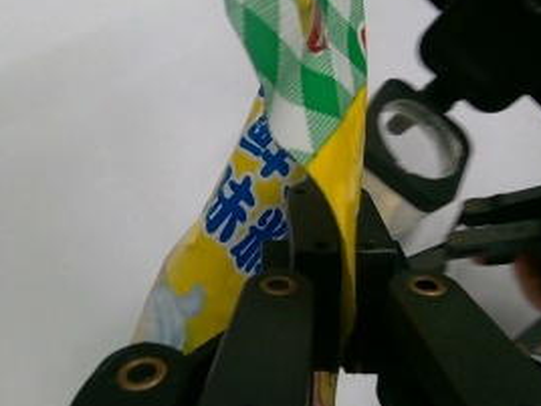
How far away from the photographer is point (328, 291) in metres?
0.082

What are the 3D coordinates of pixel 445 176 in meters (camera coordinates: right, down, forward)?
(0.105, -0.016, 0.260)

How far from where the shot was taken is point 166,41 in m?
0.329

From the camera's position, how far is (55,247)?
23.9 centimetres

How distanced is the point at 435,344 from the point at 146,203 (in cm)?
23.3

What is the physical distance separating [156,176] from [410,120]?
170mm

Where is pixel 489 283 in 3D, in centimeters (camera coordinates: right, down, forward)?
(17.9, 6.6, 35.2)

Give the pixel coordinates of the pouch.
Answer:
[257,231]

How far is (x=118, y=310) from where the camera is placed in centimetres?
23.8

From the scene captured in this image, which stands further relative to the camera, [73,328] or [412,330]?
[73,328]

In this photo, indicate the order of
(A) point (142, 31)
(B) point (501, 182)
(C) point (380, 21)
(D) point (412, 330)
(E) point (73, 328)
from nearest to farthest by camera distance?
(D) point (412, 330)
(E) point (73, 328)
(A) point (142, 31)
(B) point (501, 182)
(C) point (380, 21)

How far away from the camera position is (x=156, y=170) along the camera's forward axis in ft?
0.924

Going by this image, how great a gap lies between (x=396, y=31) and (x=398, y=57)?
36 mm

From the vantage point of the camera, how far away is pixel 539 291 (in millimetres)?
250

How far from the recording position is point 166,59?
32.2 cm

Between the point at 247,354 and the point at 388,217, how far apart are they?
236 mm

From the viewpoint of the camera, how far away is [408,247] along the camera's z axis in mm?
335

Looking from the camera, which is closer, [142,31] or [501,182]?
[142,31]
